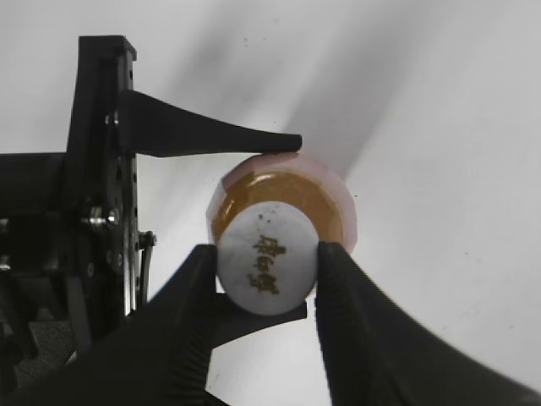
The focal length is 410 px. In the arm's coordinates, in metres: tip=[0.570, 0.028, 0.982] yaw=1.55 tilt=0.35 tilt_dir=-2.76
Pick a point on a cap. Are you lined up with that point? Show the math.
Cap: at (268, 258)
Where the gripper would land: (268, 274)
Gap right in the picture ≈ 0.001 m
Gap up in the picture ≈ 0.007 m
Picture right, in the arm's axes = (cos(yaw), sin(yaw)) = (cos(1.55), sin(1.55)) = (0.021, 1.000)
Picture up, in the arm's axes = (-sin(yaw), cos(yaw)) = (-1.000, 0.021)
Move = gap right * picture right + gap up * picture up = 0.001 * (0.021, 1.000) + 0.007 * (-1.000, 0.021) = (-0.007, 0.001) m
Goal = tip + move = (0.570, 0.028) + (-0.007, 0.001) = (0.563, 0.029) m
Length of the move = sqrt((-0.007)^2 + 0.001^2) = 0.007 m
Lined up (within 0.02 m)? 0.007 < 0.02, so yes
